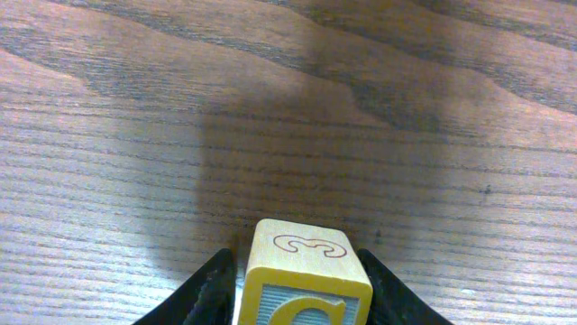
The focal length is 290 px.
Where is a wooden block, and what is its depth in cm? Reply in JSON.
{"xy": [307, 283], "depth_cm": 6.7}
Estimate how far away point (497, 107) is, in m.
0.091
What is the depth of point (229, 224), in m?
0.094
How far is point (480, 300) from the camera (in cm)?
10.2
